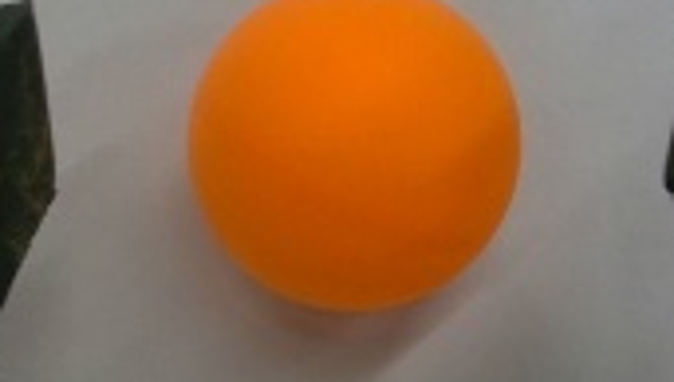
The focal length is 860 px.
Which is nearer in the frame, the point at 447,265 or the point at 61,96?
the point at 447,265

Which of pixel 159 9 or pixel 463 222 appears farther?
pixel 159 9

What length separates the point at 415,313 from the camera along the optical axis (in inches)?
4.71

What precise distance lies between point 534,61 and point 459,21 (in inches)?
1.56

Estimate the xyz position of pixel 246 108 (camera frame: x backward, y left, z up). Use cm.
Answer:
(-9.2, 1.0, 0.9)

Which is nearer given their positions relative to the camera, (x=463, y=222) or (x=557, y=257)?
(x=463, y=222)

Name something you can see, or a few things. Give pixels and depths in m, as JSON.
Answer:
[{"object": "orange ball", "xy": [352, 143], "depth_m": 0.089}]

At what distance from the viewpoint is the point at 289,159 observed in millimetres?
90

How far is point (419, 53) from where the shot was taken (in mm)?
92

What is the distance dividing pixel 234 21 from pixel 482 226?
0.171 feet

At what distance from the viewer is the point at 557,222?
0.414 ft

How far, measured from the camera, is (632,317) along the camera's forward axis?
124 millimetres

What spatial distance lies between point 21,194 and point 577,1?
0.301 feet

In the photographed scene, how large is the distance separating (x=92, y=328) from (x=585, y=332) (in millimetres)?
67

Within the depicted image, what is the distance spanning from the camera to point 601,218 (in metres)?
0.127

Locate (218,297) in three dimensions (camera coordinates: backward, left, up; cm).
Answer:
(-11.6, 1.6, -1.4)

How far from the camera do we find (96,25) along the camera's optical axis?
124 mm

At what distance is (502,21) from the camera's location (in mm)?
134
